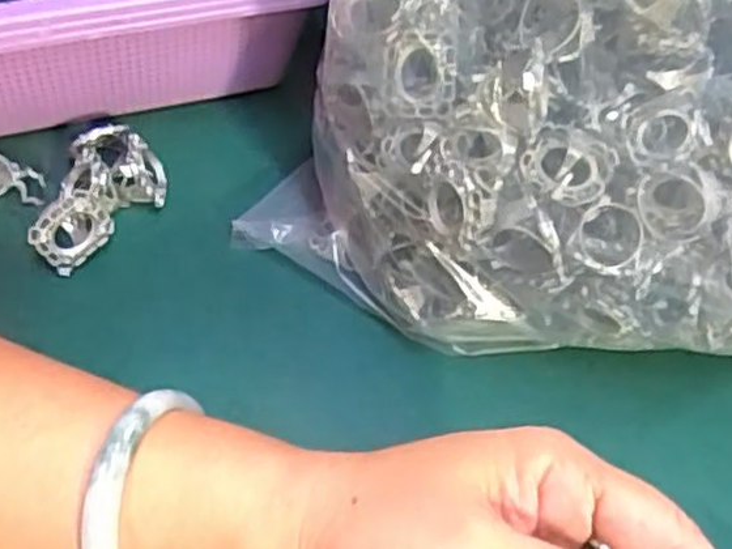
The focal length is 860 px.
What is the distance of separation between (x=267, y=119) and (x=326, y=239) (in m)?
0.082

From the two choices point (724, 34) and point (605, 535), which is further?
point (724, 34)

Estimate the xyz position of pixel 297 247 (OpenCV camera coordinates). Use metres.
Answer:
(-0.030, -0.012, 0.377)

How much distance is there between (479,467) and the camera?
0.221 metres

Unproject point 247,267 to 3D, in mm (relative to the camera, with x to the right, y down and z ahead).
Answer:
(-52, -3, 374)

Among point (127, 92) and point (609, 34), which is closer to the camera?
point (609, 34)

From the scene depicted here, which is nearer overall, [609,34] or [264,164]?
[609,34]

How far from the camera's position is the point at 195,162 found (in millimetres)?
403

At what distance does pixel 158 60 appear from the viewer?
14.65 inches

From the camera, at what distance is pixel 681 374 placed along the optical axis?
0.361 meters

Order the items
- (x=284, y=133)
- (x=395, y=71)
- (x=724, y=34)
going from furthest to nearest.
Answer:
(x=284, y=133), (x=724, y=34), (x=395, y=71)

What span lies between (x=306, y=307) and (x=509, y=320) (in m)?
0.088

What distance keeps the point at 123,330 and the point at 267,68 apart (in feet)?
0.495

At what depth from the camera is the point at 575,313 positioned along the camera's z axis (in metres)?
0.323

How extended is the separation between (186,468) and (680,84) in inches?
8.21

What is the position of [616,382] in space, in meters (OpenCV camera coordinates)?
(0.101, 0.044, 0.353)

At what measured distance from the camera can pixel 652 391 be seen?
0.354 m

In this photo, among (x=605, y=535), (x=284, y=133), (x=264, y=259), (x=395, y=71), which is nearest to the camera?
(x=605, y=535)

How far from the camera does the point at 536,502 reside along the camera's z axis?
221mm

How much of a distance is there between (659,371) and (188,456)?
8.26 inches

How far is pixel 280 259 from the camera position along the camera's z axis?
0.375m

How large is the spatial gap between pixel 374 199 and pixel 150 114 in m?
0.148

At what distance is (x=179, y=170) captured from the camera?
399 millimetres
